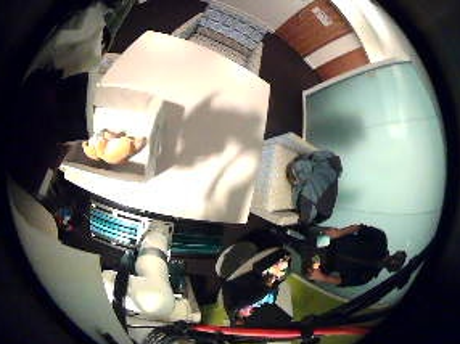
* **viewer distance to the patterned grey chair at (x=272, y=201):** 100.9 cm
